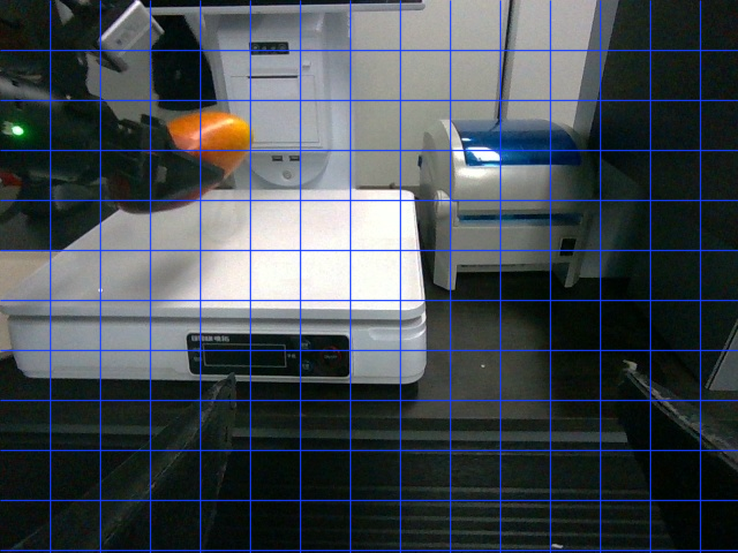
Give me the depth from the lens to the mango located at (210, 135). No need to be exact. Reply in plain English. 36cm from the camera.
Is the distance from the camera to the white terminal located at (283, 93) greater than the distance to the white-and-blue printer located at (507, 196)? Yes
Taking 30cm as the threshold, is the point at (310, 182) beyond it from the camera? Yes
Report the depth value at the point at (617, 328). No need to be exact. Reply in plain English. Close to 49cm.
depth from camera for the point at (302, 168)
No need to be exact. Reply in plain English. I'd say 66cm.
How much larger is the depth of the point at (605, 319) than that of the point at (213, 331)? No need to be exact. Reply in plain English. Depth difference is 13cm.
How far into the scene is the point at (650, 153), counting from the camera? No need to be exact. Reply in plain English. Somewhere near 39cm.
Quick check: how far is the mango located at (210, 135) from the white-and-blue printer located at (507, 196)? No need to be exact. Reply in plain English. Around 30cm, point to point.
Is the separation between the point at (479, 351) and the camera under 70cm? Yes
